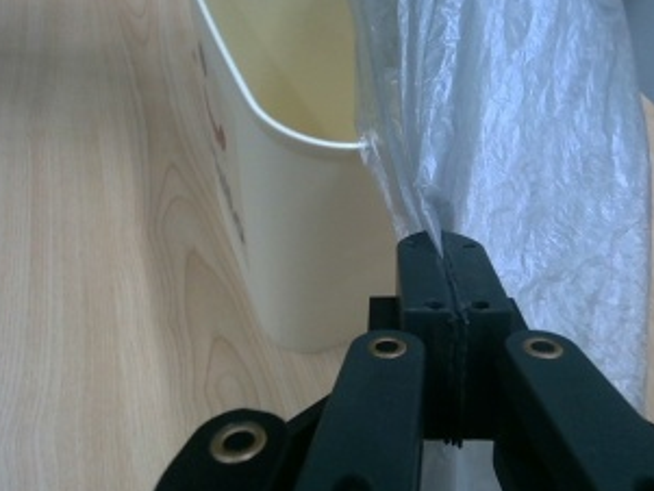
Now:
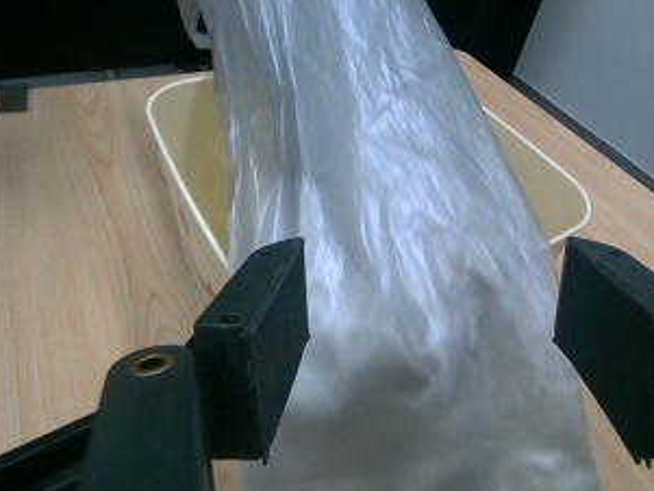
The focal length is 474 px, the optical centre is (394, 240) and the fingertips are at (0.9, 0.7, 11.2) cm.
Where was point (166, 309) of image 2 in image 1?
[182, 180]
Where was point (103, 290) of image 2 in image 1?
[123, 153]
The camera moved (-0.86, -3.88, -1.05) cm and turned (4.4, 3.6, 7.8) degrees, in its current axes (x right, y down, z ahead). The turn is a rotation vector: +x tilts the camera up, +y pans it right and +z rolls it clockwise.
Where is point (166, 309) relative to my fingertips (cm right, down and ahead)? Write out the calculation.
Same point in image 1: (182, 180)
Lens distortion: small
Corrected for the turn = (182, 180) rotated by (-4.4, -3.6, -7.8) degrees = (142, 247)
Shift in y = 247 - 309 = -62 px
Pixels from centre = 247 - 240 = 7 px
Depth = (focal length × move down - pixels from centre × move ahead) / shift = (474 × (-3.88) - 7 × (-1.05)) / (-62) = (-1839.12 - (-7.35)) / (-62) = -1831.77 / (-62) = 29.5 cm
Right of the camera = (x - centre x) × depth / focal length = (166 - 394) × 29.5 / 474 = -14.2 cm
Down from the camera = (y - centre y) × depth / focal length = (309 - 240) × 29.5 / 474 = 4.3 cm
From the fingertips = (right, down, depth) - fingertips = (-14.2, 4.3, 29.5) - (0.9, 0.7, 11.2) = (-15.1, 3.6, 18.3) cm
Between the fingers? no
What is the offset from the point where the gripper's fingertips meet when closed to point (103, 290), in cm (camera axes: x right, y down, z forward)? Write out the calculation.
Same point in image 1: (123, 153)
Lens distortion: small
Corrected for the turn = (123, 153) rotated by (-4.4, -3.6, -7.8) degrees = (77, 228)
Shift in y = 228 - 290 = -62 px
Pixels from centre = 228 - 240 = -12 px
Depth = (focal length × move down - pixels from centre × move ahead) / shift = (474 × (-3.88) - (-12) × (-1.05)) / (-62) = (-1839.12 - 12.6) / (-62) = -1851.72 / (-62) = 29.9 cm
Right of the camera ≈ -18.6 cm
Down from the camera ≈ 3.1 cm
From the fingertips = (right, down, depth) - fingertips = (-18.6, 3.1, 29.9) - (0.9, 0.7, 11.2) = (-19.5, 2.4, 18.7) cm
Between the fingers? no
